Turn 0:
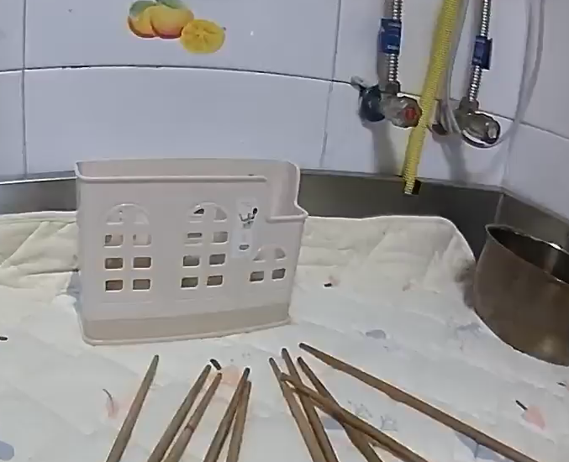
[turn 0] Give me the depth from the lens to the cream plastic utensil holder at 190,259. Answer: 410 mm
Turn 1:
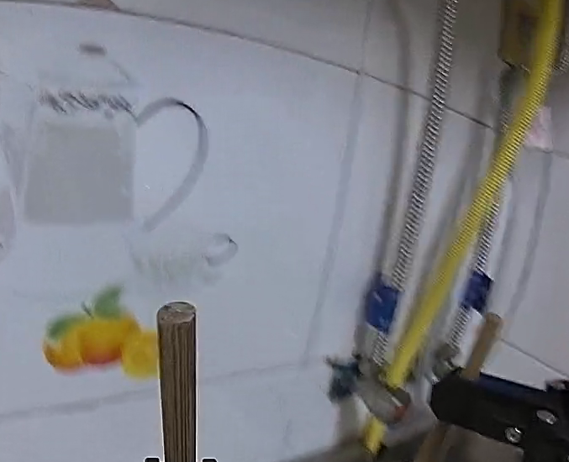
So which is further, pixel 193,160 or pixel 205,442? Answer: pixel 205,442
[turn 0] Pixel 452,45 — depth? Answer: 607 mm
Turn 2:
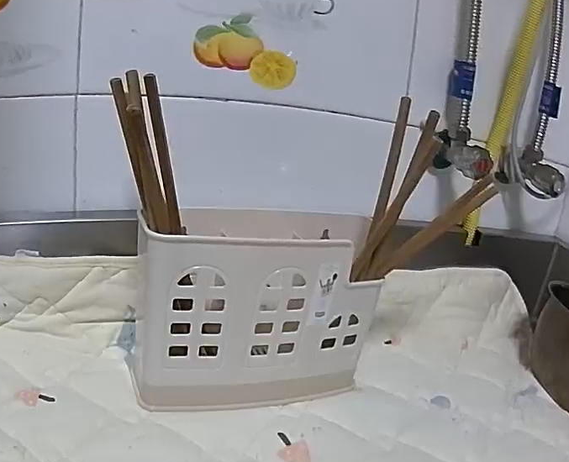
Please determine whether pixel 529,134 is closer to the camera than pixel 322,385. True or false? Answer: false
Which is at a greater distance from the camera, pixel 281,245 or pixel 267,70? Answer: pixel 267,70
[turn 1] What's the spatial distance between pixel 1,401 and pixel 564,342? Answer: 605 mm
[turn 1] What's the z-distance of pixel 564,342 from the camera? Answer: 568 mm
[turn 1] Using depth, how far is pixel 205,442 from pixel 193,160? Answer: 228 mm
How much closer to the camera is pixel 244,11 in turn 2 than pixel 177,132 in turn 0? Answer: 82 mm
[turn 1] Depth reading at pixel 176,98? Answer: 303 mm
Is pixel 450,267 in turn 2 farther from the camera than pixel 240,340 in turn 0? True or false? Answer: true
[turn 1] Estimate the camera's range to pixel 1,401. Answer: 269 mm
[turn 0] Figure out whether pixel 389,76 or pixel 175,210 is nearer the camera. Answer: pixel 175,210
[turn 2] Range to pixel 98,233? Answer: 431 mm
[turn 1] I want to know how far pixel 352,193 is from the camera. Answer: 424 mm
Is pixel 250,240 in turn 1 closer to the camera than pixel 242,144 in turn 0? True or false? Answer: true
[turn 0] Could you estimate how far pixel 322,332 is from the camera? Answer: 480 mm
